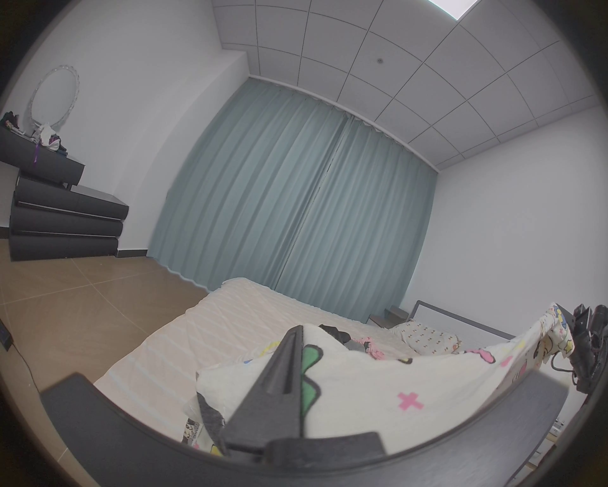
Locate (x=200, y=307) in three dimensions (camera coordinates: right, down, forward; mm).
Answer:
(-480, 303, 668)

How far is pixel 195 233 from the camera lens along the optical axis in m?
1.666

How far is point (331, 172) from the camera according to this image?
1.855 metres

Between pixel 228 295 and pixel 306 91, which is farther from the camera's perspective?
pixel 306 91

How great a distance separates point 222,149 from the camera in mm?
1696

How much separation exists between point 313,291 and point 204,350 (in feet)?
4.834

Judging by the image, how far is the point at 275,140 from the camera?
1.776m

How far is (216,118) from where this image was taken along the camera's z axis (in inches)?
65.95

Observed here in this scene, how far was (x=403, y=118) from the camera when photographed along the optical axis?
1585 mm

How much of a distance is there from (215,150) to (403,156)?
2.568 metres

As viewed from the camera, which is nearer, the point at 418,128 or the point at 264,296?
the point at 264,296

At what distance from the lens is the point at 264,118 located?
5.771 feet

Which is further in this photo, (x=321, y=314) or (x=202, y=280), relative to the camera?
(x=202, y=280)

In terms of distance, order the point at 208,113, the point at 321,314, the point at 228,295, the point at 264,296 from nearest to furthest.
the point at 228,295 → the point at 264,296 → the point at 321,314 → the point at 208,113

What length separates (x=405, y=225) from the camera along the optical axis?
6.502 ft

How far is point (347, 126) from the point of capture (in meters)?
1.896

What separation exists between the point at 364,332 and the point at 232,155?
2.318m

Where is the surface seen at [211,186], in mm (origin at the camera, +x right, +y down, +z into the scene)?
(-1052, -643, 1685)

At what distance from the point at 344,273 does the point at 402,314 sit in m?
0.932

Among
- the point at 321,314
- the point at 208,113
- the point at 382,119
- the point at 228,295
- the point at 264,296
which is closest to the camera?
the point at 228,295

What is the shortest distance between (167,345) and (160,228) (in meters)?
1.885

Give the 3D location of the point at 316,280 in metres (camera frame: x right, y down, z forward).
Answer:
(0.157, 0.423, 1.825)

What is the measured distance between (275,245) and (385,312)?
1.687 meters
